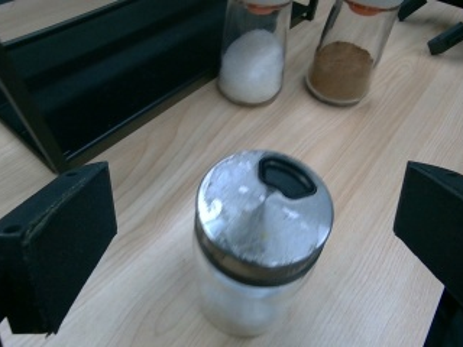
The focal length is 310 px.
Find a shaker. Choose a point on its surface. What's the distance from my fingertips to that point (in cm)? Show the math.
Where the fingertips would meet: pixel (258, 191), depth ≈ 11.2 cm
Shaker: pixel (360, 19), depth ≈ 22.1 cm
Forward = object depth - fingertip depth = 22.1 - 11.2 = 10.9 cm
Right of the fingertips ≈ 8.4 cm
Down from the fingertips ≈ -11.6 cm
Straight-line distance = sqrt(forward^2 + right^2 + down^2) = sqrt(10.9^2 + 8.4^2 + (-11.6)^2) = 18.0 cm
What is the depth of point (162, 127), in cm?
23.7
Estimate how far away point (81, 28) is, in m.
0.309
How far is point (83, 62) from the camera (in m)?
0.269
